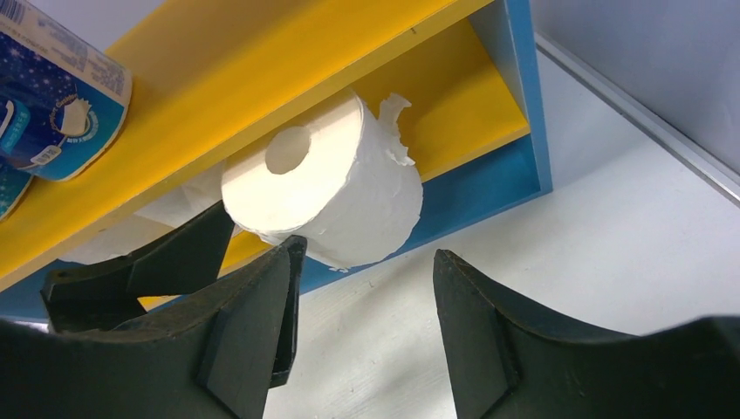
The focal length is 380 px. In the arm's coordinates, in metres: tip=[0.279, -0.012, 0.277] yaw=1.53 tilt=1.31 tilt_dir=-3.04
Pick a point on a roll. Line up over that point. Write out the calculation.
Roll: at (367, 253)
Where the gripper would land: (490, 323)
Gap right in the image ≈ -0.051 m
Gap up in the image ≈ 0.035 m
Image right, in the arm's axes = (cos(yaw), sin(yaw)) = (cos(1.53), sin(1.53)) = (0.041, 0.999)
Image up, in the arm's axes = (-sin(yaw), cos(yaw)) = (-0.999, 0.041)
Move = gap right × image right + gap up × image up = -0.051 × (0.041, 0.999) + 0.035 × (-0.999, 0.041) = (-0.037, -0.050) m
New position = tip + move = (0.279, -0.012) + (-0.037, -0.050) = (0.242, -0.062) m
Distance to move = √((-0.037)² + (-0.050)²) = 0.062 m
Lined up to begin with (within 0.02 m)? 0.062 ≥ 0.02, so no
